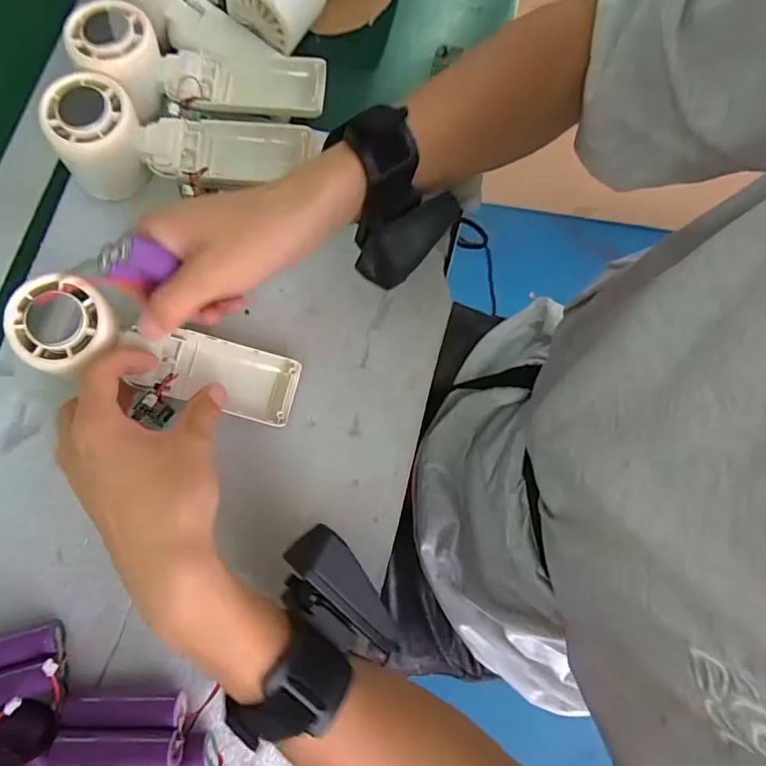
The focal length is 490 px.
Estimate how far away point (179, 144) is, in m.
0.292
